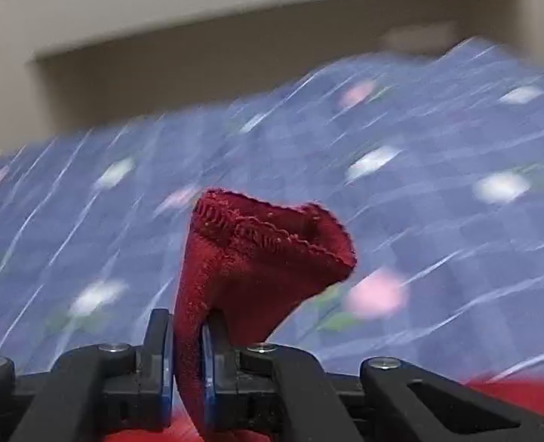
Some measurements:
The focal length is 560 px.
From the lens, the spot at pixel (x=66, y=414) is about 7 centimetres away.
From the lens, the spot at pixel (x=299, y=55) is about 177 centimetres away.
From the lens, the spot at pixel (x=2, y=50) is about 134 centimetres away.
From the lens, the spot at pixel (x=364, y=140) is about 72 centimetres away.
